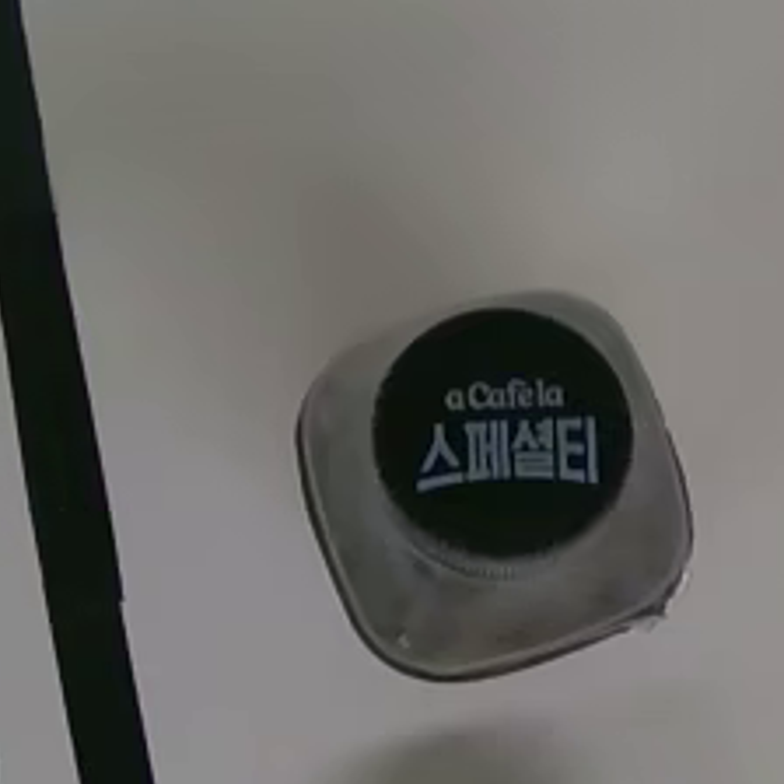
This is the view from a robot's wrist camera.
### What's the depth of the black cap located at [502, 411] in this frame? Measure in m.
0.20 m

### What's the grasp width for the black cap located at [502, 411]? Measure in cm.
4 cm

